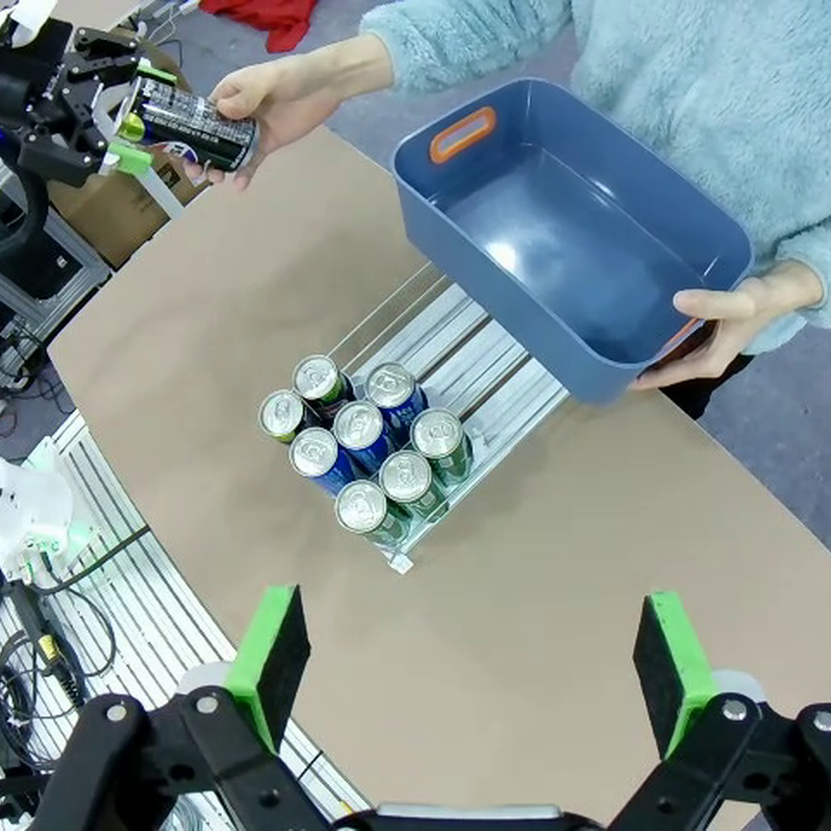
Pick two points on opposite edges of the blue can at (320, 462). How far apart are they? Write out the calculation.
True size ≈ 4.6 cm
Edges: (304, 476), (339, 447)
Size in the image = √((339 − 304)² + (476 − 447)²) = 45 px
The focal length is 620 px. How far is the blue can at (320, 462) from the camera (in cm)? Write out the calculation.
Depth = focal length × true size ÷ size in the image = 620 × 4.6 ÷ 45 = 63.4 cm
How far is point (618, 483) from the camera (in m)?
0.718
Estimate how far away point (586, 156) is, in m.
0.572
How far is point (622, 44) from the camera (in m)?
0.510
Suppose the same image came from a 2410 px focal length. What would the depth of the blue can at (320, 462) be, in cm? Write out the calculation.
Depth = focal length × true size ÷ size in the image = 2410 × 4.6 ÷ 45 = 246.4 cm
